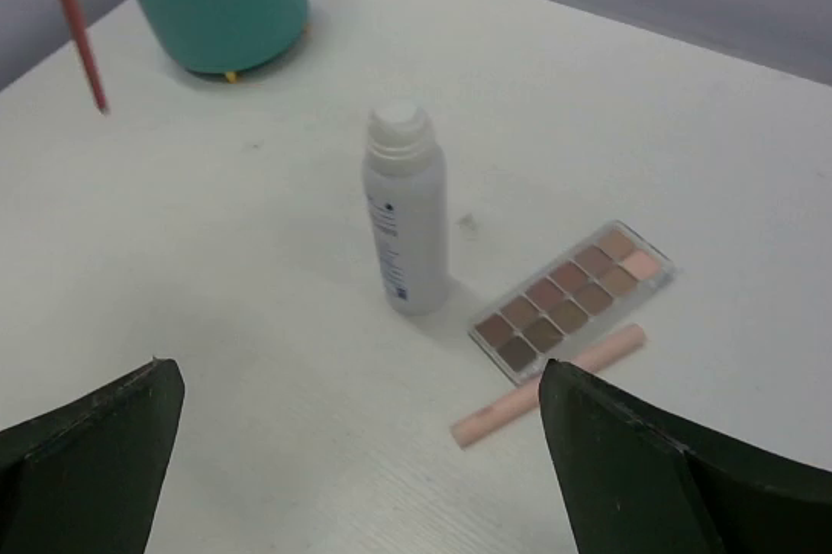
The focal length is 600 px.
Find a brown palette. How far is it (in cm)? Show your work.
Location: (570, 302)
Edge pixels: (547, 265), (597, 336)
Size in the image = sqrt((597 - 547)^2 + (336 - 265)^2) = 87 px
Physical size ≈ 5.6 cm
Depth = focal length * physical size / size in the image = 600 * 5.6 / 87 = 38.6 cm
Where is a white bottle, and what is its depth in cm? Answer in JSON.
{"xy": [403, 170], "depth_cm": 28.5}
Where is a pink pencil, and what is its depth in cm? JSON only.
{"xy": [625, 341], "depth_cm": 35.5}
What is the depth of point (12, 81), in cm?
63.5
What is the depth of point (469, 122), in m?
0.48
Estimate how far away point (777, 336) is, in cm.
35.0
